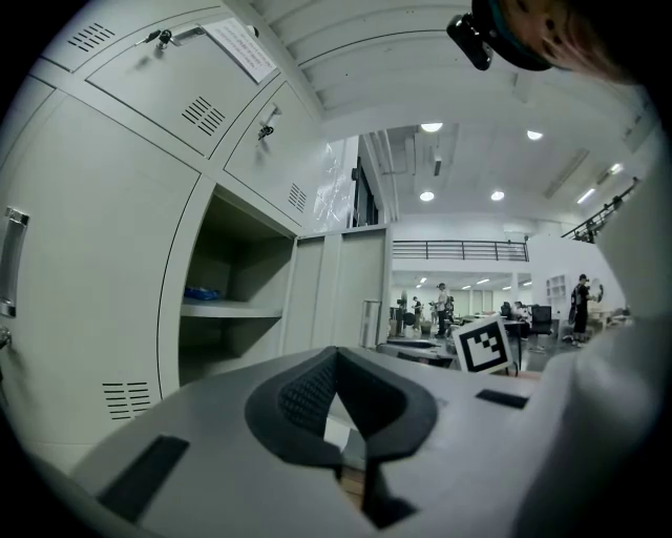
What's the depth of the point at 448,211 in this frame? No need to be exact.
528 cm
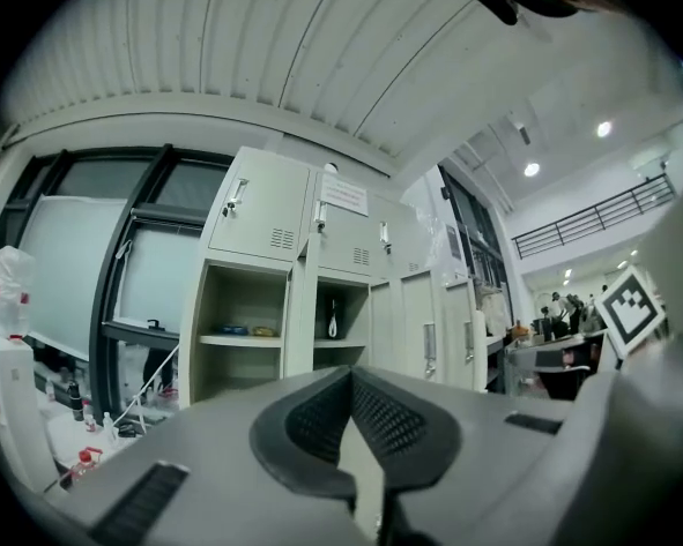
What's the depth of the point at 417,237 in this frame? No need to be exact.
86 cm
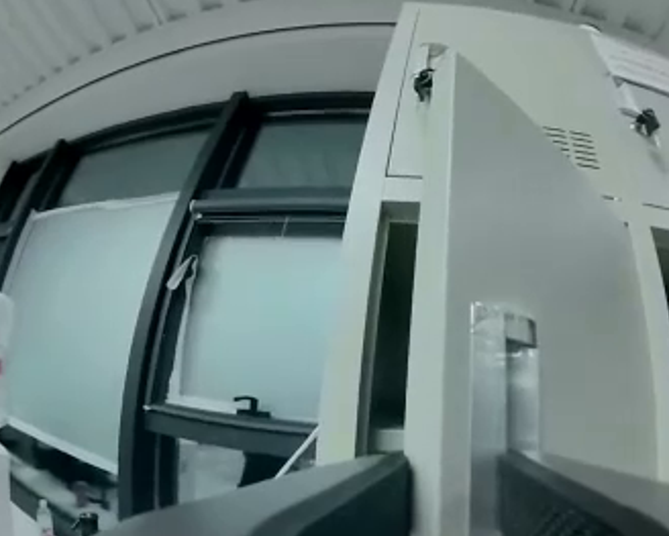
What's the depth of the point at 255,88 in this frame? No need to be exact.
166 cm
